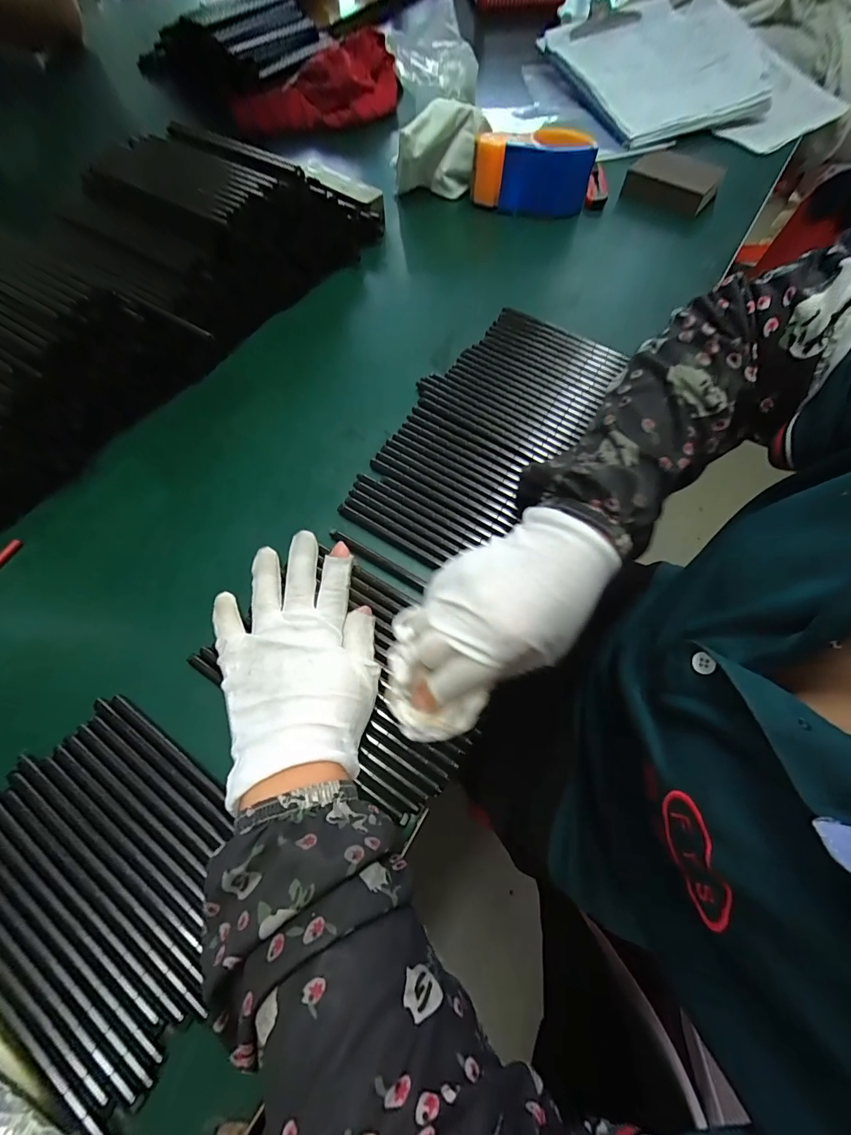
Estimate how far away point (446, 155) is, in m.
0.443
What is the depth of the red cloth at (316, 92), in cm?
56.4
